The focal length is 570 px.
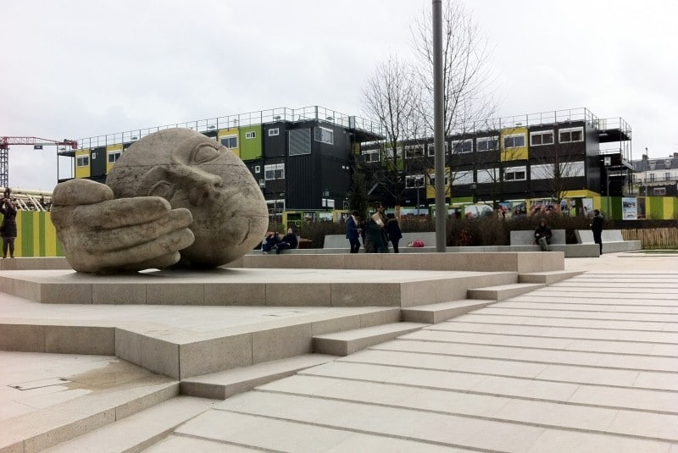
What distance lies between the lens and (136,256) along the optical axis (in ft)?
30.3

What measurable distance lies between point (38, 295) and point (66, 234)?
3.52 ft

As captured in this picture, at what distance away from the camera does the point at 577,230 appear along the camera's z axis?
861 inches

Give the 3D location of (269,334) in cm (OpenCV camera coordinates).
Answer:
(-68, 105, 560)

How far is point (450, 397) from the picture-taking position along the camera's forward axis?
461cm

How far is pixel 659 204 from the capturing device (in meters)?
38.5

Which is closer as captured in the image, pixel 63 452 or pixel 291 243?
pixel 63 452

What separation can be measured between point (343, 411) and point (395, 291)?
3135mm

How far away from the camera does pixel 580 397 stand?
4484 mm

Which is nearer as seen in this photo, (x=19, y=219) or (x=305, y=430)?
(x=305, y=430)

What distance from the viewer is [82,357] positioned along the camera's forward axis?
5777 millimetres

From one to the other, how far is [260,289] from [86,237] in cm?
335

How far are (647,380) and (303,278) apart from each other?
17.6 feet

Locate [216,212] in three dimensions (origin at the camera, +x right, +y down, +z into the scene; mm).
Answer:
(-2099, -232, 9852)

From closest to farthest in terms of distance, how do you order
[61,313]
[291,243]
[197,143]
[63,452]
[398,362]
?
[63,452] → [398,362] → [61,313] → [197,143] → [291,243]

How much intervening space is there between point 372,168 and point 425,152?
40.4 feet

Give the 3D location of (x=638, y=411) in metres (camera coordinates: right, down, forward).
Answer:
(2.16, 1.33, 4.15)

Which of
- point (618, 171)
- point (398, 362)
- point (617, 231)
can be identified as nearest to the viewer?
point (398, 362)

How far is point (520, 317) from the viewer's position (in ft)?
25.1

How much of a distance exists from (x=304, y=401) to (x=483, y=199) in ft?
149

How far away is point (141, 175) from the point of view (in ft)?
32.0

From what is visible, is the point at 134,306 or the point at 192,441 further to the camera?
the point at 134,306

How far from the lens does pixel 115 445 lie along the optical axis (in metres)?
3.74
